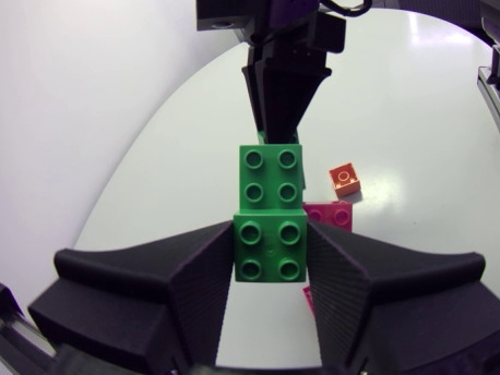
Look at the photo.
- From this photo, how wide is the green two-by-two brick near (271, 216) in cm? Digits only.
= 3.0
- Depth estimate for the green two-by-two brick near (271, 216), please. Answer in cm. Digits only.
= 10.4
